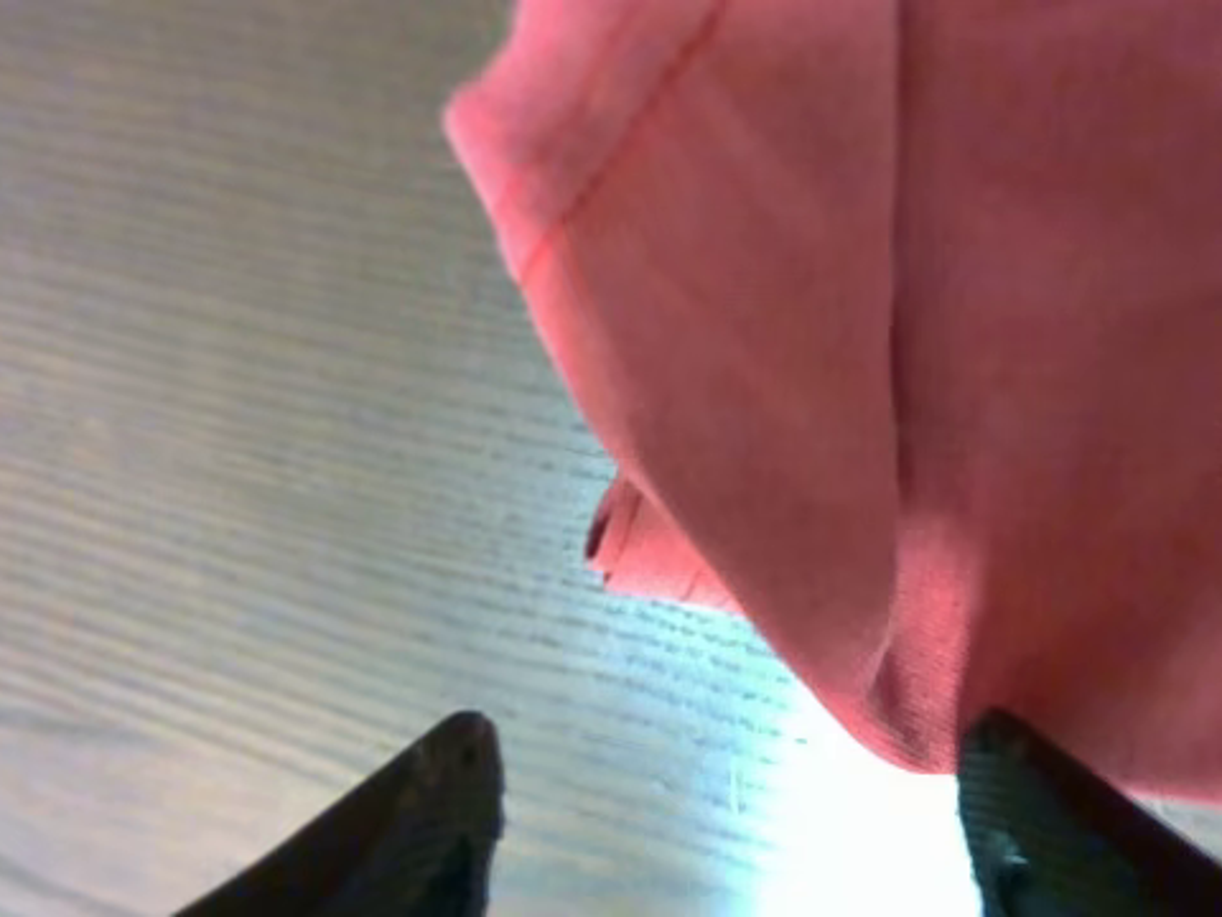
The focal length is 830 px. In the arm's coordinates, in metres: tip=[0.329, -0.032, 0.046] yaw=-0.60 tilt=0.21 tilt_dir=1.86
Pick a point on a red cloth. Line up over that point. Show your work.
Red cloth: pixel (1034, 284)
Where the gripper would land: (781, 541)
Offset right in the picture ≈ 0.035 m
Offset up in the picture ≈ 0.050 m
Picture right, in the arm's axes = (cos(yaw), sin(yaw)) = (cos(-0.60), sin(-0.60)) = (0.825, -0.565)
Picture up, in the arm's axes = (-sin(yaw), cos(yaw)) = (0.565, 0.825)
Move = offset right × picture right + offset up × picture up = 0.035 × (0.825, -0.565) + 0.050 × (0.565, 0.825) = (0.057, 0.021) m
Goal = tip + move = (0.329, -0.032) + (0.057, 0.021) = (0.386, -0.011) m
Length of the move = √(0.057² + 0.021²) = 0.061 m
Lined up before moving (within 0.02 m)? 0.061 ≥ 0.02, so no
